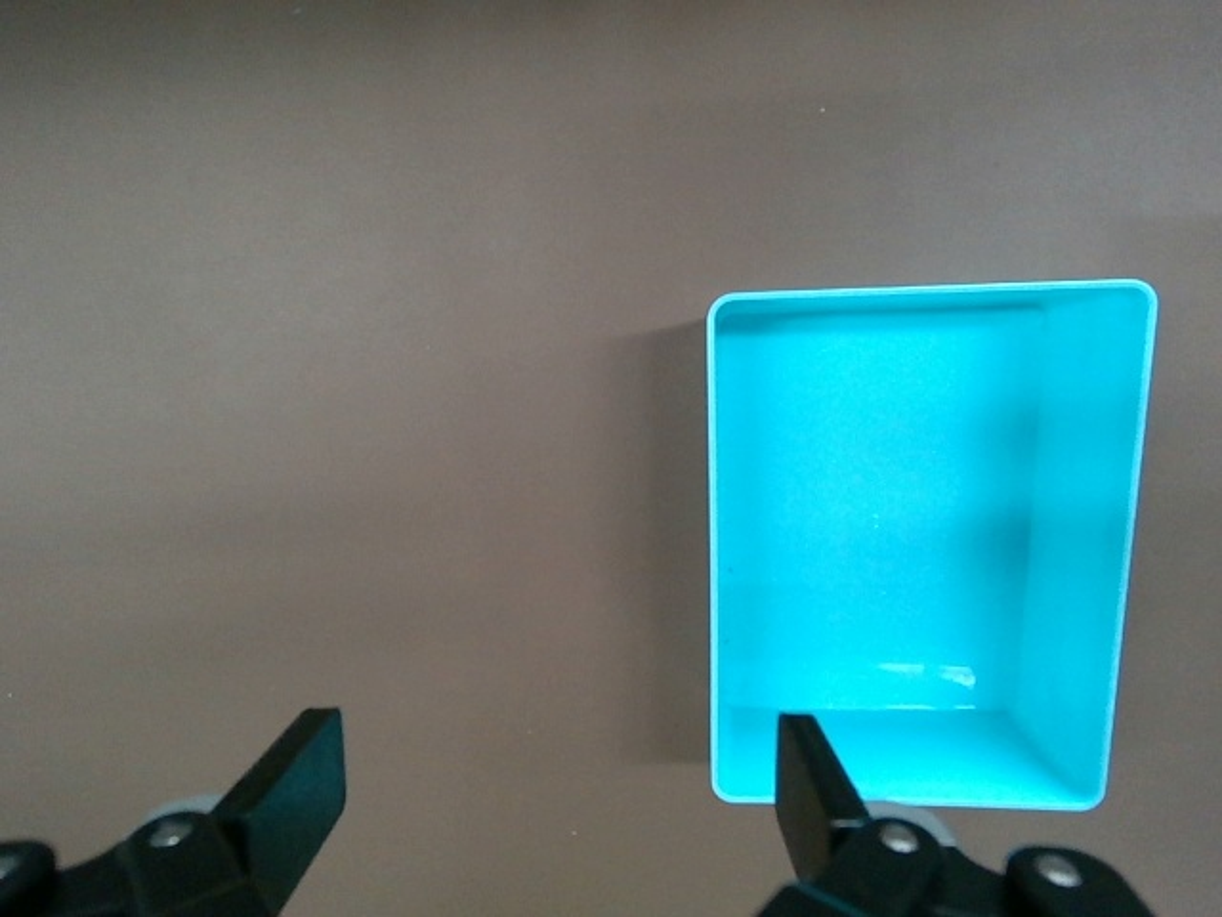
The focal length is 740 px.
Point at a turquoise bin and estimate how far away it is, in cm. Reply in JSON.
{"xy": [927, 447], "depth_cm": 51.4}
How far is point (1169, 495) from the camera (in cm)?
50.6
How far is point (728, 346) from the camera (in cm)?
51.6
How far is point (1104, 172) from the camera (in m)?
0.475
